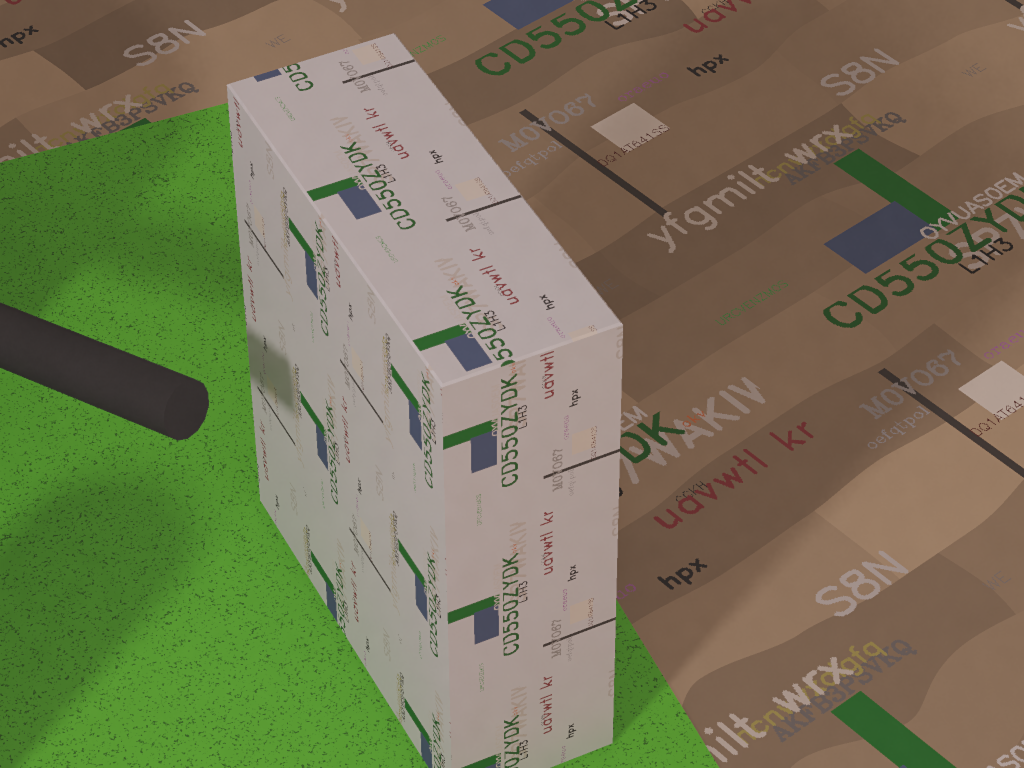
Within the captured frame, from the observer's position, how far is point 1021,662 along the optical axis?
1.223 metres

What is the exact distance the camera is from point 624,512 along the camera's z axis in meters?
1.280

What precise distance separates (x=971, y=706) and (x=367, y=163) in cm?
30.4

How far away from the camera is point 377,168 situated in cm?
110.9

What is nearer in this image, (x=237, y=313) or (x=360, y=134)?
(x=360, y=134)

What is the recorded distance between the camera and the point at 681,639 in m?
1.232

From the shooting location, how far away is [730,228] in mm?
1401

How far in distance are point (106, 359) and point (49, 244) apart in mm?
267

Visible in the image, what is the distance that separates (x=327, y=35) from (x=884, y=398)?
0.333 metres

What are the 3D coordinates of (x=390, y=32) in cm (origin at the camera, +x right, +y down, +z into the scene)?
(-5.5, -15.9, 150.1)

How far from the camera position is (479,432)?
105.4cm

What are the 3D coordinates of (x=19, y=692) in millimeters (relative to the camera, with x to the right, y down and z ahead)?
(-180, 113, 1214)

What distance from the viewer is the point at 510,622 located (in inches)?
44.19

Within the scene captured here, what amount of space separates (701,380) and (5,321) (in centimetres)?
30.5

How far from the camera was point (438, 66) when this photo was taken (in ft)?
4.864

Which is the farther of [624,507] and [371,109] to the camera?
[624,507]

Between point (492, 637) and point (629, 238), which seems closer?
point (492, 637)
